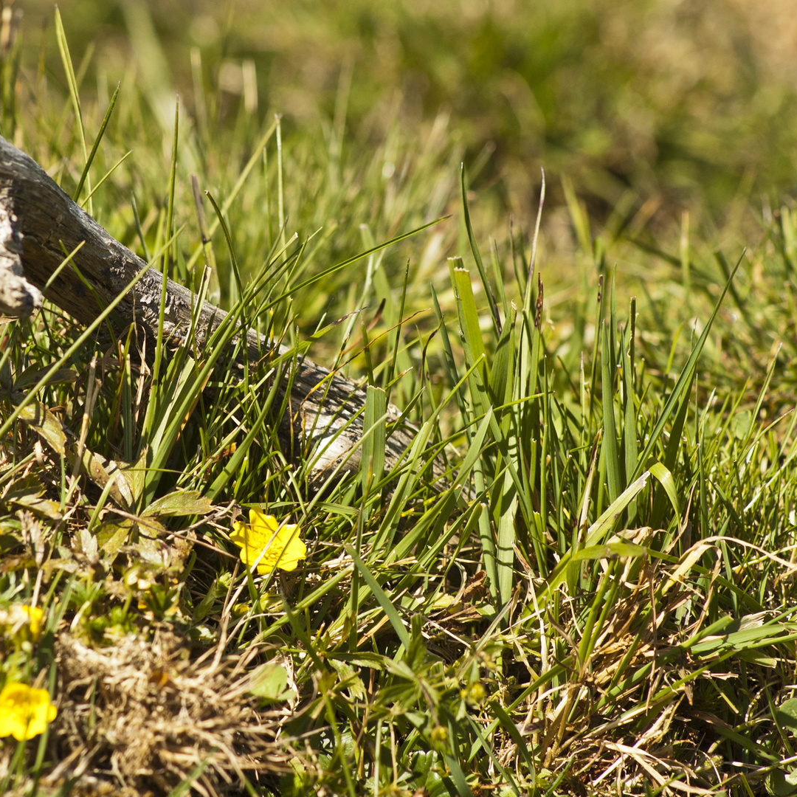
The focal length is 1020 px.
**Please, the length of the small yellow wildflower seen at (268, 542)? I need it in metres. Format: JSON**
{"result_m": 0.021}

